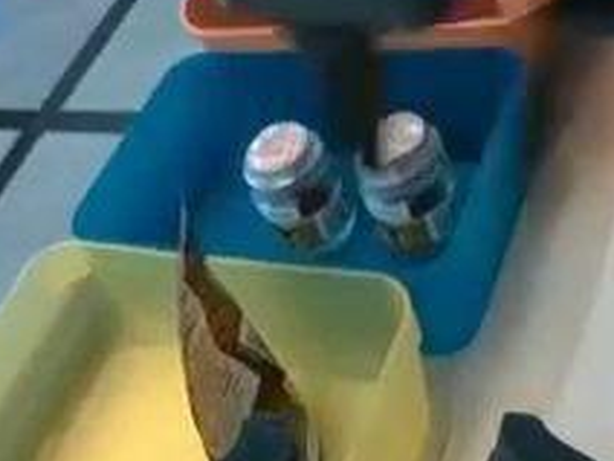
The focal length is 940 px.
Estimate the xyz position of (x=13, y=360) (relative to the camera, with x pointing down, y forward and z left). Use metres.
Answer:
(0.060, 0.426, 0.135)

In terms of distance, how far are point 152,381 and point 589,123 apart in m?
0.255

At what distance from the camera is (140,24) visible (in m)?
2.646

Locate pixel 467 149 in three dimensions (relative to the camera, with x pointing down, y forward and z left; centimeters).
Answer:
(-4.0, 47.7, -8.1)

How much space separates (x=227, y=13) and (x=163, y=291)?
0.574 feet

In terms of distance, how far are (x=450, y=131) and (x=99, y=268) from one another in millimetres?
184

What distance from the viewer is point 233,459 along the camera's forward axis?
91mm

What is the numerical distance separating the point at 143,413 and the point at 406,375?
0.492 ft

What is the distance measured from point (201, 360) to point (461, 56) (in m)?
0.195

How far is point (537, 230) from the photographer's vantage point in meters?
0.442

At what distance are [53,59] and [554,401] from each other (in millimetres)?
2507

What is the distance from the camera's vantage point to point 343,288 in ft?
1.218

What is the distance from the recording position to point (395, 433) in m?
0.354

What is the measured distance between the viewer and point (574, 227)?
43.6cm

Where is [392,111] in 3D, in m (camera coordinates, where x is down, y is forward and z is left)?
(-0.059, 0.480, -0.043)

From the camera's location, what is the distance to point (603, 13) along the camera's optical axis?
0.239 metres

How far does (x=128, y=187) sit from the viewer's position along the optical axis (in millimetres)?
490

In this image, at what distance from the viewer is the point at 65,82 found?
257.4 centimetres
